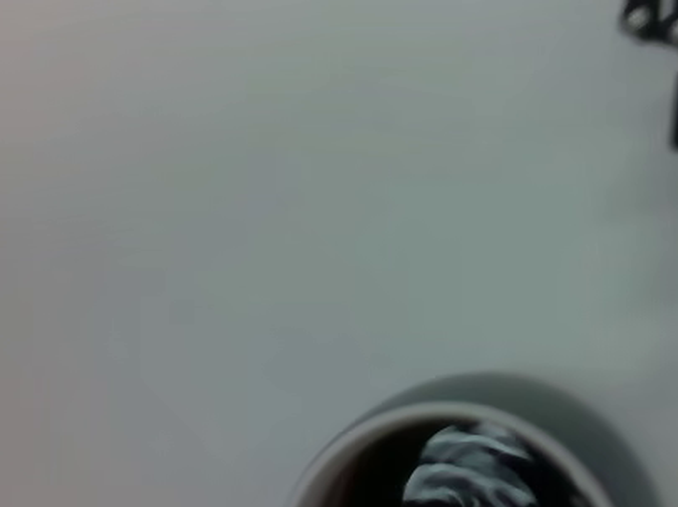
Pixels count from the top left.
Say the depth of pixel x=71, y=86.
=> It's 12.5 in away.
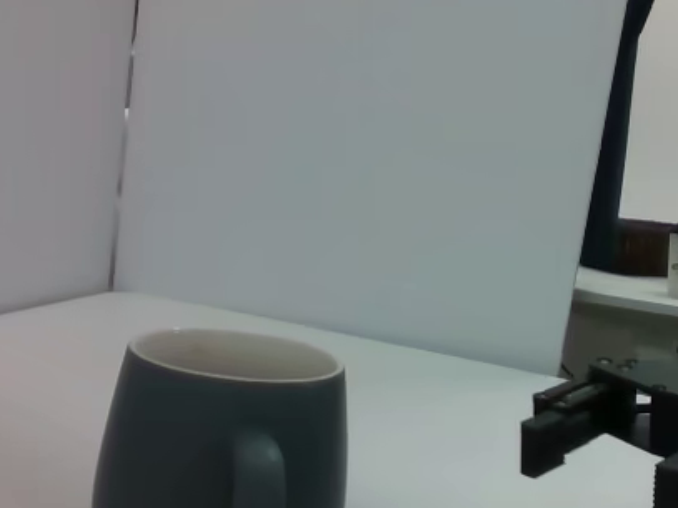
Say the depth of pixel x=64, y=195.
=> It's 34.7 in away.
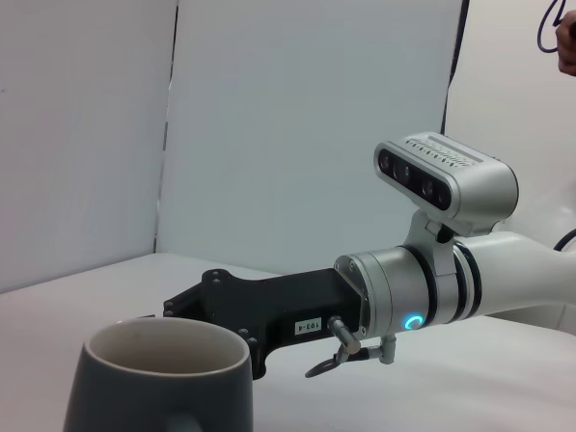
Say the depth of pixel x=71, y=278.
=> It's 29.9 in away.
